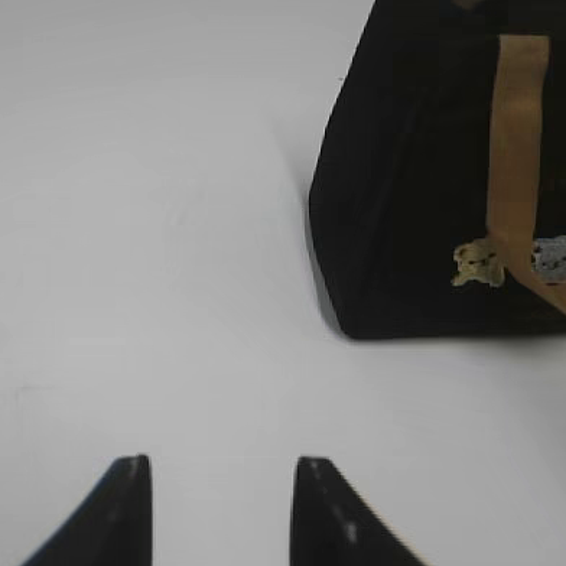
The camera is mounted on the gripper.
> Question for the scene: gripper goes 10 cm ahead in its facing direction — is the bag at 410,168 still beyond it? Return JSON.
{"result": true}
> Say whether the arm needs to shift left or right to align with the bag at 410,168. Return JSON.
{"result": "right"}
